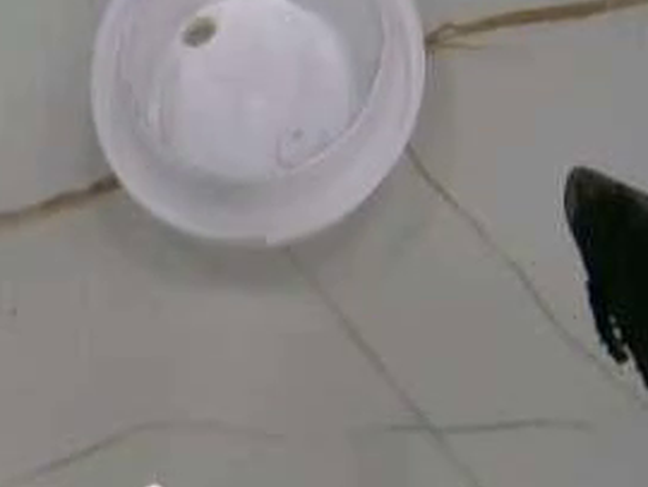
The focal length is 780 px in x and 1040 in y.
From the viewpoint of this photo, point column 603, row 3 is 24.4 cm away.
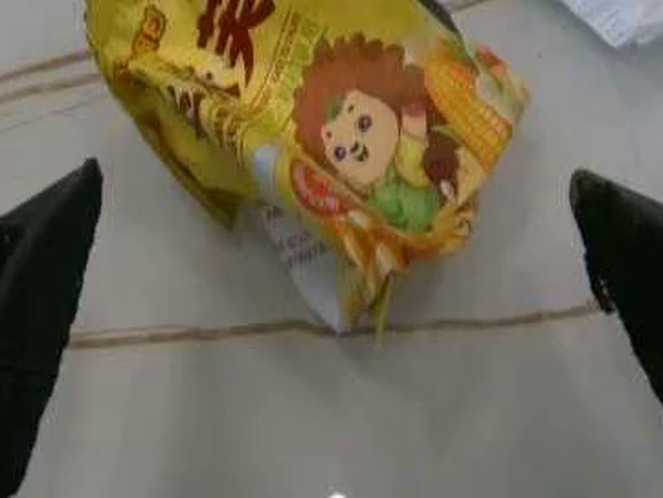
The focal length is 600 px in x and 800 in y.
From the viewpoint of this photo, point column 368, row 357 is 12.7 cm away.
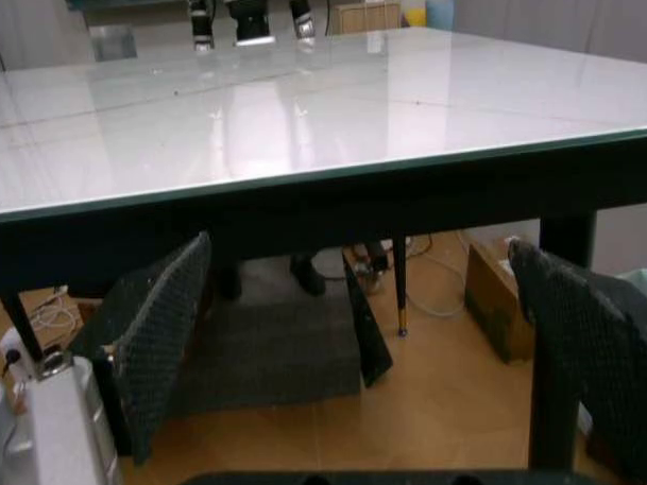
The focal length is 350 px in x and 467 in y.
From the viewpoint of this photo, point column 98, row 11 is 216.8 cm away.
